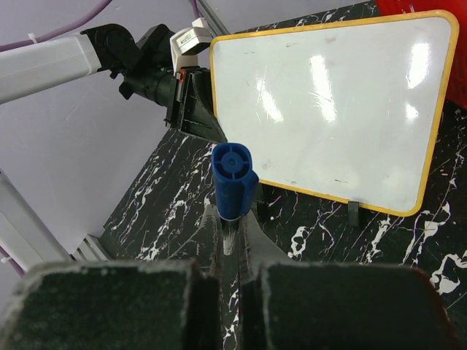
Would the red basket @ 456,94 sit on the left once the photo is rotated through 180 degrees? yes
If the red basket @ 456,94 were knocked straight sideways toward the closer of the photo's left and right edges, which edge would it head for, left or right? right
